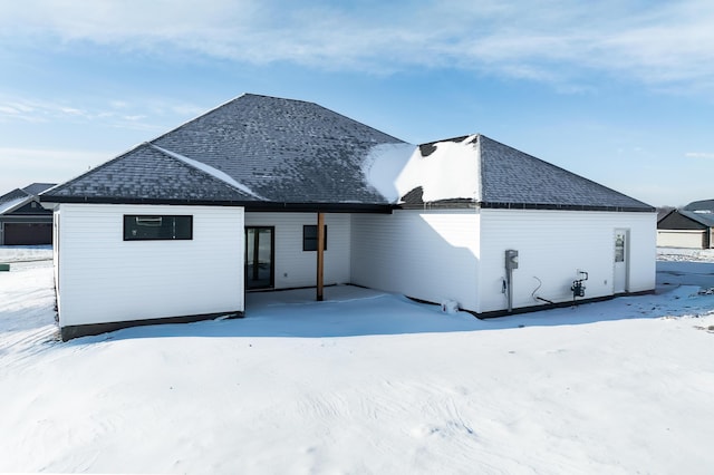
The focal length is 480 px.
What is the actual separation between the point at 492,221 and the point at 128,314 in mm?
8951

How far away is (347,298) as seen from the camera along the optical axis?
14.5 m

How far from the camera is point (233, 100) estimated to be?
56.4ft

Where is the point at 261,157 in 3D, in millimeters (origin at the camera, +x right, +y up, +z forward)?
(-2897, 2423, 14641)

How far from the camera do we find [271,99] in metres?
18.2

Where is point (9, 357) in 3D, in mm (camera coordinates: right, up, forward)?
(-6702, -2313, 9297)

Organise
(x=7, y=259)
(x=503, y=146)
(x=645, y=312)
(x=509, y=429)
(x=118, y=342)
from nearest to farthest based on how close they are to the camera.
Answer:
(x=509, y=429), (x=118, y=342), (x=645, y=312), (x=503, y=146), (x=7, y=259)

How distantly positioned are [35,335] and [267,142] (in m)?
8.30

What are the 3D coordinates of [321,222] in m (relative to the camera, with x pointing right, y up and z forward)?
(-1.00, 0.43, 13.72)

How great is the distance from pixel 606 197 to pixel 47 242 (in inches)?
1605

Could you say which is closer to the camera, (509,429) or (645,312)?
(509,429)

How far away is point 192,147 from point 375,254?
21.6ft

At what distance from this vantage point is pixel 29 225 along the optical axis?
3769cm

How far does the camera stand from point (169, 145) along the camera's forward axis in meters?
13.6

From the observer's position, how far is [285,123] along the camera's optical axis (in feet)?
55.9

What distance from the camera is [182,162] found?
41.2ft

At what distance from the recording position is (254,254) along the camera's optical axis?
1603 cm

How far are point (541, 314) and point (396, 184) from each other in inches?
236

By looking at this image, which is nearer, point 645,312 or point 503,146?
point 645,312

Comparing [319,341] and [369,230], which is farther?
[369,230]

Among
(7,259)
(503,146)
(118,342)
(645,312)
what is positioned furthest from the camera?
(7,259)

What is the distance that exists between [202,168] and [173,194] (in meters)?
1.80

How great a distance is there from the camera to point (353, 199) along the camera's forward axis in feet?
46.9
